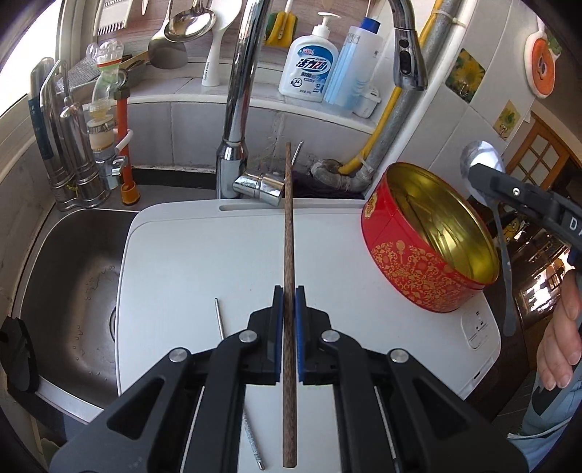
Compute the depth of the long brown wooden chopstick at (288, 233) in camera coordinates. Use millimetres. A rough figure will do. Looks like 149 mm.
Camera distance of the chrome faucet at (238, 120)? Use millimetres. A rough figure will do. Roughly 236 mm.
If I'm looking through this camera, how far away is the red tin at (418, 262)? Use millimetres. A rough figure will do. That's 236 mm.
The surface at (382, 132) is less than 150 mm from camera, true? True or false? False
Tell me if the white cutting board at (204, 255) is beyond 500 mm from the camera. True or false? False
Taking depth into account, what's the distance between the red tin at (418, 262) and the surface at (275, 96)? Use millimetres. A rough figure will do. Looks like 360 mm.
depth from camera for the surface at (375, 97)
Use millimetres. A rough figure will do. 354 mm.
Need depth of the surface at (196, 359) from the camera. Use millimetres. A rough figure will do. Around 71 mm.
